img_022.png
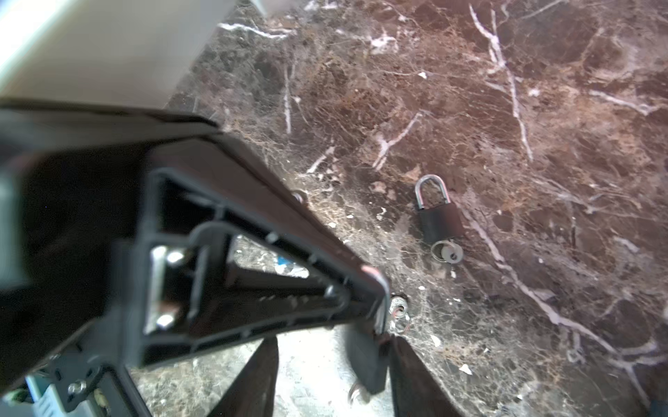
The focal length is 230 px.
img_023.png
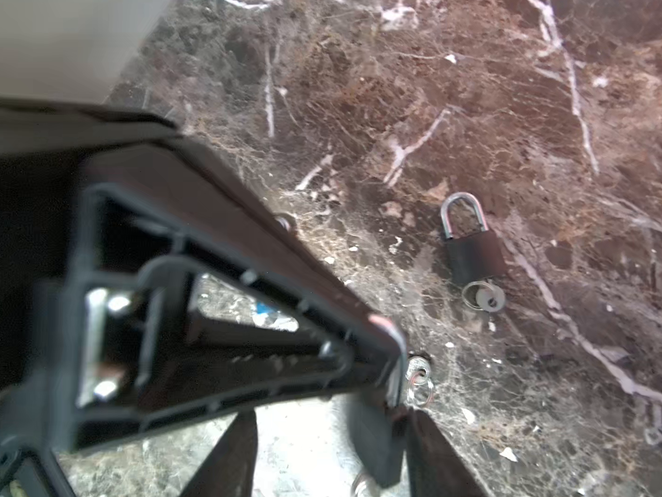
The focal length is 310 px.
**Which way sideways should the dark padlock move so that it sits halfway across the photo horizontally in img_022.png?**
left

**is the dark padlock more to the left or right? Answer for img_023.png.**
right

